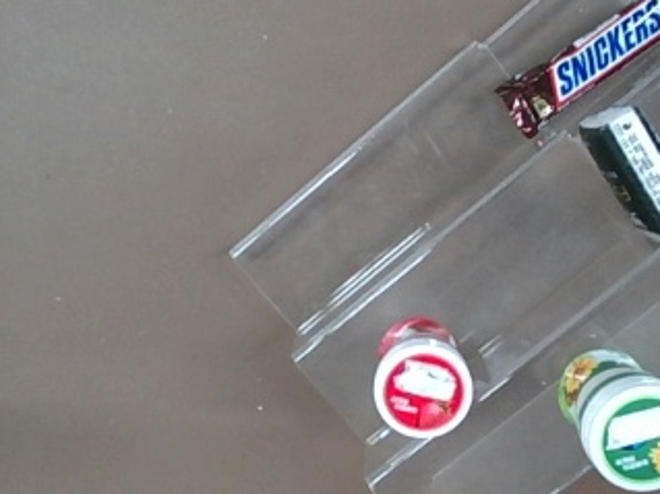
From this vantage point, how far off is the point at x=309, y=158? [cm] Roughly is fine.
58cm
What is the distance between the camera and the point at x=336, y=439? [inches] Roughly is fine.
24in
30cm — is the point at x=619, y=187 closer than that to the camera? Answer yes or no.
No
